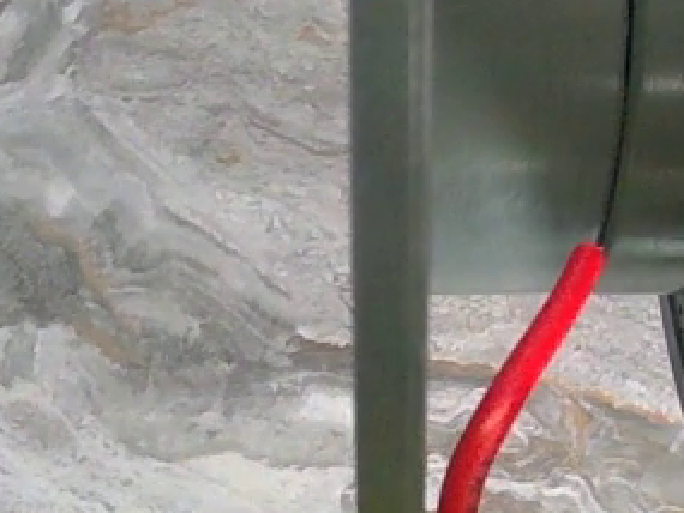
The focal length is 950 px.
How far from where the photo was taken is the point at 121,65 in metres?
0.374

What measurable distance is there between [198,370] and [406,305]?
0.315 m

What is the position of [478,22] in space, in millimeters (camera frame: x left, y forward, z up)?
(-15, 103, 26)

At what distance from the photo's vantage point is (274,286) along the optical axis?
14.50 inches

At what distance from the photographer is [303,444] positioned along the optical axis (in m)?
0.360

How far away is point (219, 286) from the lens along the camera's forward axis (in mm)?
366

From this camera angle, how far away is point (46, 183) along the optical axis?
14.33 inches

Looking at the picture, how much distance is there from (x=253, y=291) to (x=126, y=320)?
4.9 cm

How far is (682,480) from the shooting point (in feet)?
1.230

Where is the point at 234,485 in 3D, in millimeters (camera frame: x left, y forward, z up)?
(40, 355, -85)

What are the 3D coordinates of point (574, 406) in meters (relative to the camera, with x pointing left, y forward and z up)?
(-0.093, 0.375, -0.060)

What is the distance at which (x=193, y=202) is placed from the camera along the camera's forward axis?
0.370m

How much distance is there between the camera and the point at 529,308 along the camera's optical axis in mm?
378

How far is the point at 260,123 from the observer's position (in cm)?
37.8
